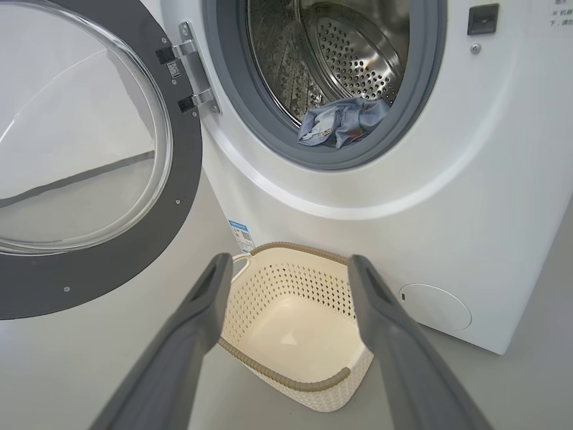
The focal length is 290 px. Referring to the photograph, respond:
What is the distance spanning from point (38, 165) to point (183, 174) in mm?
195

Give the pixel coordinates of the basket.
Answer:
[287,371]

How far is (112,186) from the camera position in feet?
1.411

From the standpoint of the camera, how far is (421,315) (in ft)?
1.512

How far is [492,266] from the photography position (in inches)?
13.23

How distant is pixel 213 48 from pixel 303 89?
24.6 centimetres

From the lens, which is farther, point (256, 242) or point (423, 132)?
point (256, 242)

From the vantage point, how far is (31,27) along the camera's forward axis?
32.5 centimetres

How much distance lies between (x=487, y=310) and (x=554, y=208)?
0.175 metres

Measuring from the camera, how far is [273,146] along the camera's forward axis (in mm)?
474

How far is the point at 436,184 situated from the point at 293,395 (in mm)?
324

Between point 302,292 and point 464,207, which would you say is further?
point 302,292

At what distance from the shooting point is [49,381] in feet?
1.873

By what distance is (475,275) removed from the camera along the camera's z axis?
358mm

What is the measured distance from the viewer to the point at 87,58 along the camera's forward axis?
37.1cm

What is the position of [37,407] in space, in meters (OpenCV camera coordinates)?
(-0.480, 0.372, 0.527)

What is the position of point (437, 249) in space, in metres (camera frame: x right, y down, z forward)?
(0.192, 0.044, 0.371)

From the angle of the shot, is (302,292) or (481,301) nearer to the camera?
(481,301)
